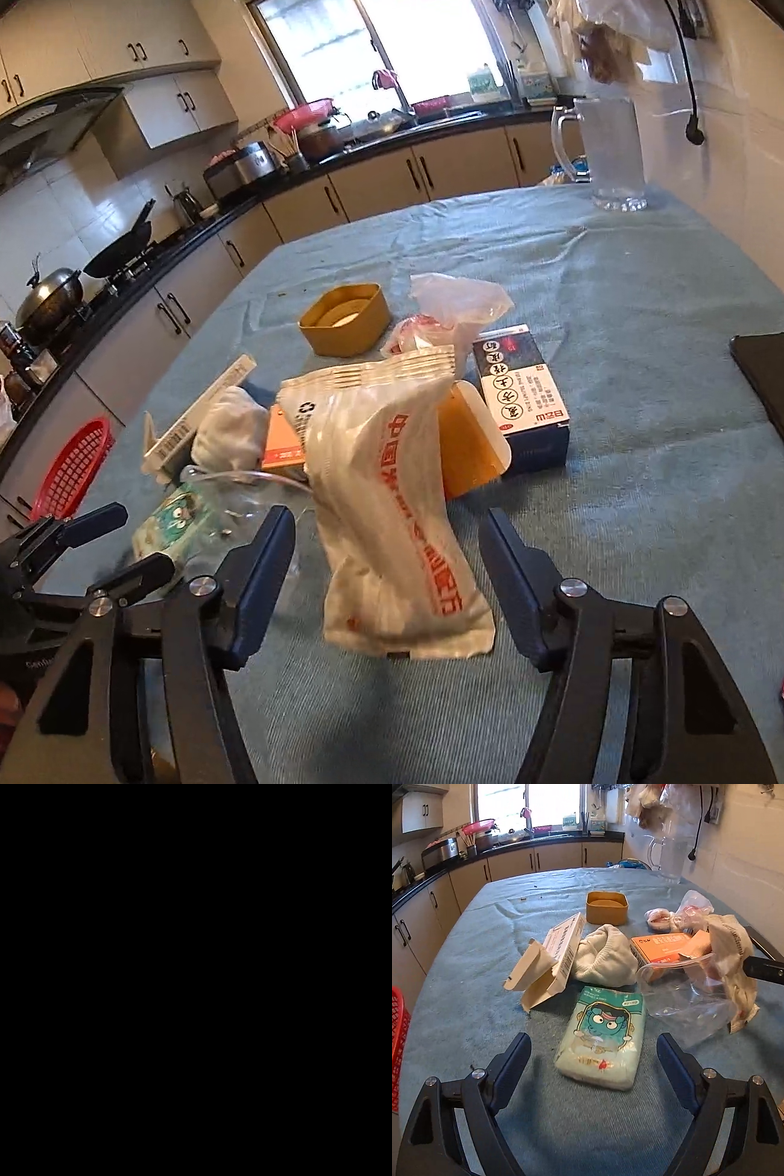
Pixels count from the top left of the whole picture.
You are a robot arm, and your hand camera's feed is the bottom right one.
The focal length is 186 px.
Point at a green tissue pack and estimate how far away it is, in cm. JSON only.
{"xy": [605, 1037], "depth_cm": 12.6}
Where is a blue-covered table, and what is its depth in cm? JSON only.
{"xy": [475, 971], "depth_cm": 19.2}
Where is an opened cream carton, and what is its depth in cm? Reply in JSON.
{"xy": [550, 962], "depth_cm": 13.9}
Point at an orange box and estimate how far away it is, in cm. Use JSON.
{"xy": [659, 950], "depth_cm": 18.8}
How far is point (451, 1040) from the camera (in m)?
0.130
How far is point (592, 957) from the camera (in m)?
0.176
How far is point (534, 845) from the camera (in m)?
1.033
